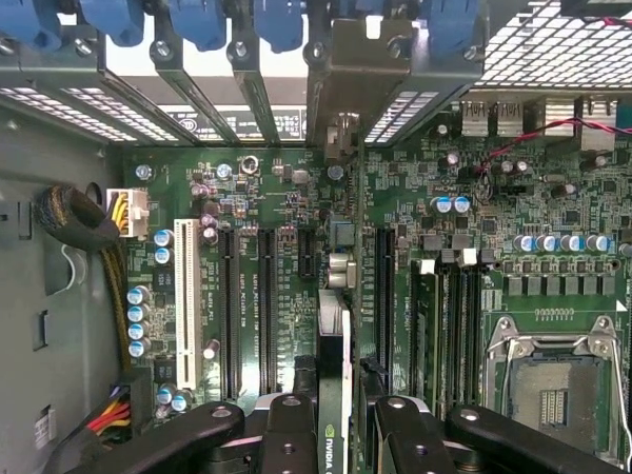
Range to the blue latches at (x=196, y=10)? 9.5 centimeters
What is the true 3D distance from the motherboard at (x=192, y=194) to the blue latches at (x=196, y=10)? 13.2 centimeters
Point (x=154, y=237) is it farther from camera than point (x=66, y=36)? Yes
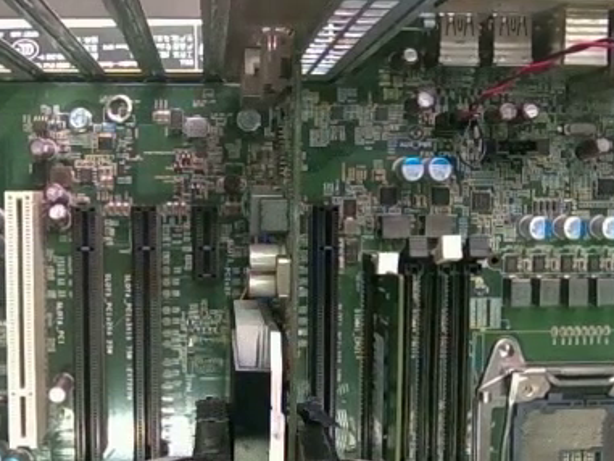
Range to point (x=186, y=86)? 21.7 centimeters
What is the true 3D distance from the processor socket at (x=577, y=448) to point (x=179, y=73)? 19.6 centimeters
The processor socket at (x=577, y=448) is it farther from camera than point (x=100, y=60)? Yes
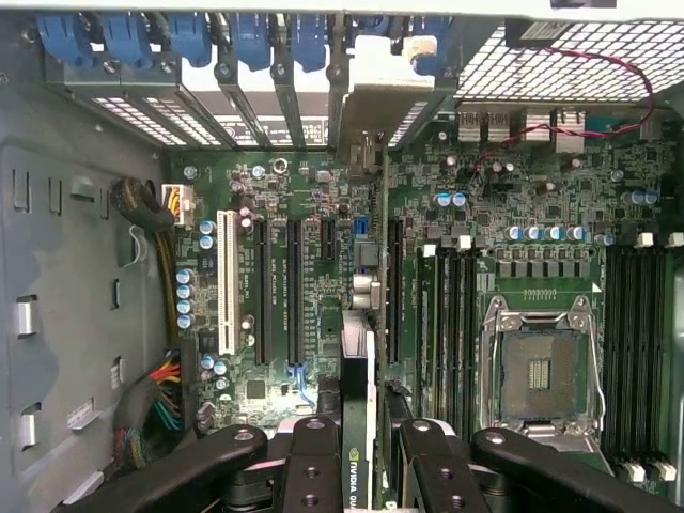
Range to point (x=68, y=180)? 16.5 centimeters
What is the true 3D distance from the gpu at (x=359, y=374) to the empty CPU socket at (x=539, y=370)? 18.7 centimeters
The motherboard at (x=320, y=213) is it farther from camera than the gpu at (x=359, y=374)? Yes
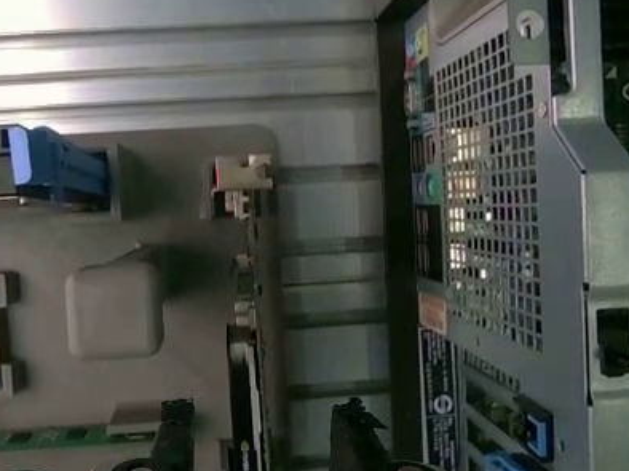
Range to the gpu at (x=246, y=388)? 26.2 centimeters
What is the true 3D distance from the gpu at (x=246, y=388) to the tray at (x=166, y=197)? 11.9 centimeters
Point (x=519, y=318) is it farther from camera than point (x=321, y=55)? No
